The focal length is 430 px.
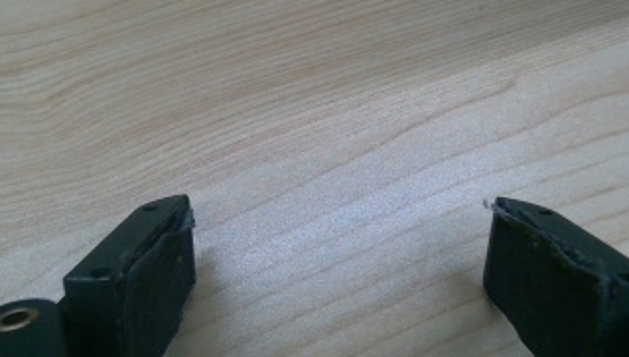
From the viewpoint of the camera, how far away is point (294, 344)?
97 millimetres

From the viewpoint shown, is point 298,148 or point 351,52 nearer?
point 298,148

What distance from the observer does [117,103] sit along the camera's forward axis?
5.13 inches

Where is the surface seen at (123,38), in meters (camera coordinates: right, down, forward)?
(-0.065, -0.047, 0.145)

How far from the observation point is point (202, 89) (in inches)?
5.31

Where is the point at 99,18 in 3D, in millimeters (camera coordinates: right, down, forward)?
(-75, -56, 149)

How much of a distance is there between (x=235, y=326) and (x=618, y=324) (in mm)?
74

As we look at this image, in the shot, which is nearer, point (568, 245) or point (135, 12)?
point (568, 245)

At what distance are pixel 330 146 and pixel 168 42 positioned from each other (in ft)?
0.222

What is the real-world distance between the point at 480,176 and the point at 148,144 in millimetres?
96

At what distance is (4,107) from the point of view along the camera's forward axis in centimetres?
12.7

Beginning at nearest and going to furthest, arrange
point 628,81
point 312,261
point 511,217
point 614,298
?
point 614,298
point 511,217
point 312,261
point 628,81

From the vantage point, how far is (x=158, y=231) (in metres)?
0.077

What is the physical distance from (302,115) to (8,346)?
3.75 inches

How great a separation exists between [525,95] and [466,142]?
0.029 m

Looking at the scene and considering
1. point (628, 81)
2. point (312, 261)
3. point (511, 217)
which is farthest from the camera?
point (628, 81)

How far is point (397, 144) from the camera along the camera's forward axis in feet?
0.419

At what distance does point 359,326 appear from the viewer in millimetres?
100

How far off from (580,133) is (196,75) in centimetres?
12.1

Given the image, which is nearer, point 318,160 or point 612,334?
point 612,334

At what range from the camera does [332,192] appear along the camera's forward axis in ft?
0.388

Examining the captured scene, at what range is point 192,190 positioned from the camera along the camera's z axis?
11.7cm

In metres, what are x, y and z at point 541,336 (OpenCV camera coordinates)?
(0.040, 0.028, 0.076)
